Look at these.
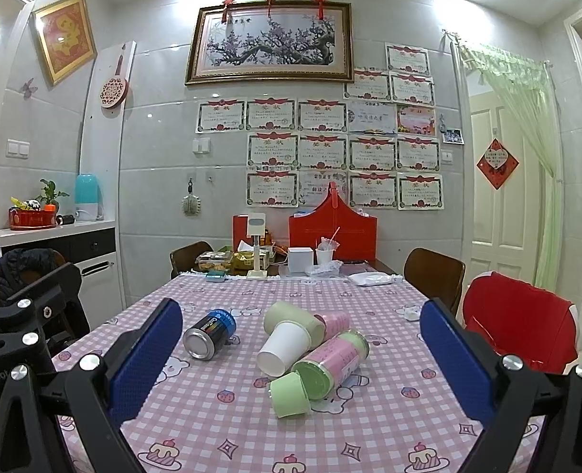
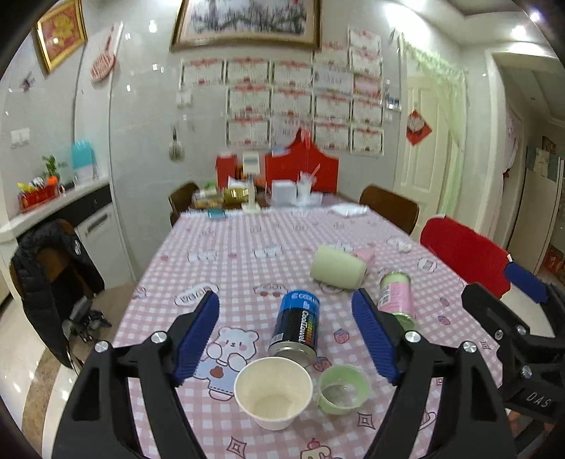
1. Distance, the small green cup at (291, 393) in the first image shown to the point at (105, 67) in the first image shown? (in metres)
~2.14m
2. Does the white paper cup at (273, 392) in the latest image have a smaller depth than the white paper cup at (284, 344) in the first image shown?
yes
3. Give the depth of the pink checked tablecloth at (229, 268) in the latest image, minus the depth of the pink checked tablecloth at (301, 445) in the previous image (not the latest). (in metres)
0.21m
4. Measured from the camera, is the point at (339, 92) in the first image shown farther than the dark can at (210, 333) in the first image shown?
yes
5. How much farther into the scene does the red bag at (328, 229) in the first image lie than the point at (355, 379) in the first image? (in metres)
~0.91m
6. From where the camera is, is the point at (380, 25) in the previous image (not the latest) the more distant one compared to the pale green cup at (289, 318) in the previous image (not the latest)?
yes
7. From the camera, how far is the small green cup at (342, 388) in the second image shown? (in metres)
~0.23m
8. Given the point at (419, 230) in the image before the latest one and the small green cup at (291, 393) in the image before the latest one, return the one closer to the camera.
the small green cup at (291, 393) in the image before the latest one
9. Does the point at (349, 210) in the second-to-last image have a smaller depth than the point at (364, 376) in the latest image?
no
